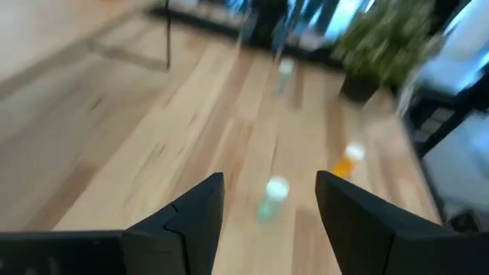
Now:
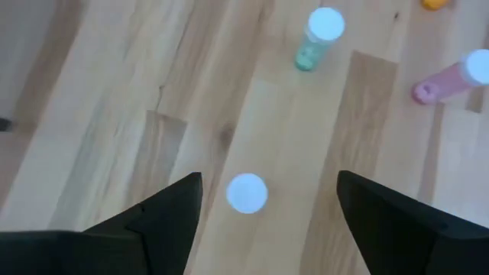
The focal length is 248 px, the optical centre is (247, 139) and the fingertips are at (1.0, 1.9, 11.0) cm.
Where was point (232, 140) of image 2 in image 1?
out of view
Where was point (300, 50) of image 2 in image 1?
[260, 206]
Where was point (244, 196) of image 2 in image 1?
out of view
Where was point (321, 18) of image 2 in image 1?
[275, 184]
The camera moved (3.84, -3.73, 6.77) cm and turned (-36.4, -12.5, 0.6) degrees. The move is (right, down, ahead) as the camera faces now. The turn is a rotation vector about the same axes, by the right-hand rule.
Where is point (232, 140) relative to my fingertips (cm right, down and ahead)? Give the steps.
Same point in image 1: out of view, so can't triangulate
Estimated depth ≈ 23.0 cm
Right of the camera = (x - centre x) * depth / focal length = (232 - 247) * 23.0 / 248 = -1.4 cm
Down from the camera = (y - centre y) * depth / focal length = (140 - 139) * 23.0 / 248 = 0.1 cm
Offset = (right, down, depth) - fingertips = (-1.4, 0.1, 23.0) - (1.0, 1.9, 11.0) = (-2.4, -1.8, 12.0) cm
Between the fingers? no
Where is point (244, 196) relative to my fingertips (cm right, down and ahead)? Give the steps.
Same point in image 1: out of view, so can't triangulate
Estimated depth ≈ 16.3 cm
Right of the camera = (x - centre x) * depth / focal length = (244 - 247) * 16.3 / 248 = -0.2 cm
Down from the camera = (y - centre y) * depth / focal length = (196 - 139) * 16.3 / 248 = 3.7 cm
Offset = (right, down, depth) - fingertips = (-0.2, 3.7, 16.3) - (1.0, 1.9, 11.0) = (-1.2, 1.8, 5.3) cm
Between the fingers? no
